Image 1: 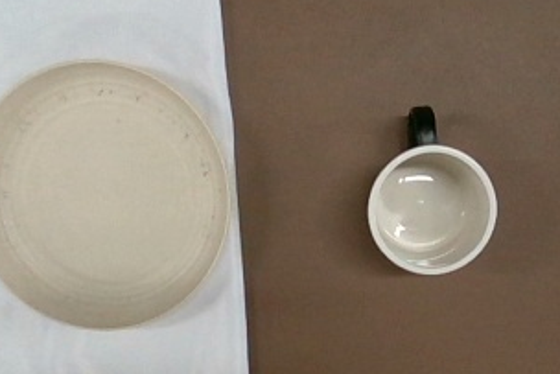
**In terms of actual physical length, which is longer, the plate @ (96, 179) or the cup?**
The plate.

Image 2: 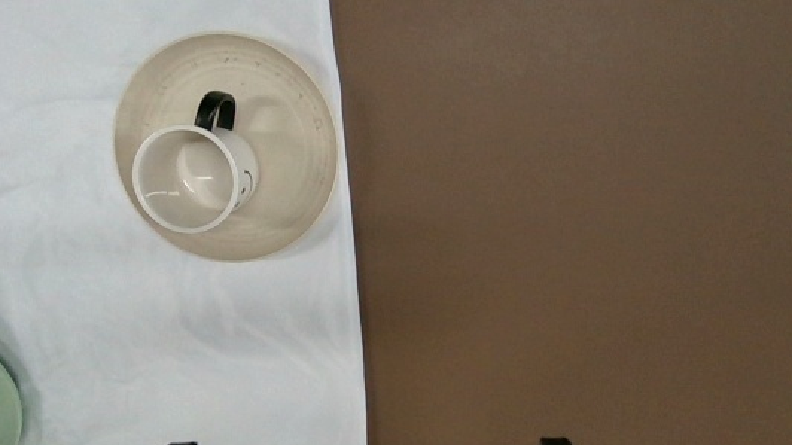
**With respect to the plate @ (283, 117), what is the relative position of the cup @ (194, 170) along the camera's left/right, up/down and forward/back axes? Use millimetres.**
89 millimetres left, 49 millimetres down and 7 millimetres forward.

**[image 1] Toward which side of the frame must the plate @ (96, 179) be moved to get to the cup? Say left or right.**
Right.

